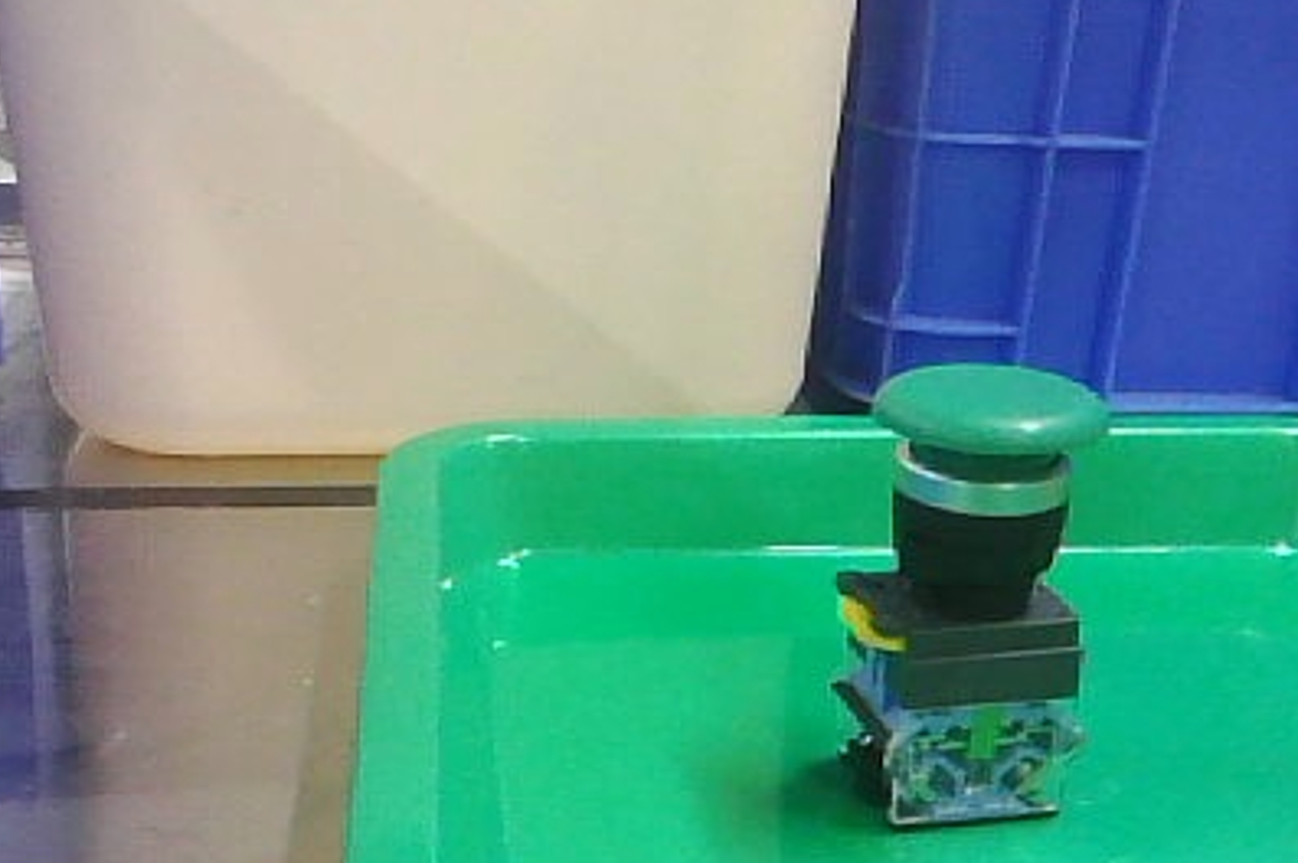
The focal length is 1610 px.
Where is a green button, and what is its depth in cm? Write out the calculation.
Location: (966, 410)
Edge pixels: (874, 411), (1106, 411)
Span in pixels = 1106 − 874 = 232 px
Real span ≈ 3.7 cm
Distance from the camera = focal length × real span ÷ span in pixels = 1610 × 3.7 ÷ 232 = 25.7 cm
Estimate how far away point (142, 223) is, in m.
0.420
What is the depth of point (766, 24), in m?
0.419
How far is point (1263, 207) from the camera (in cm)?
47.9
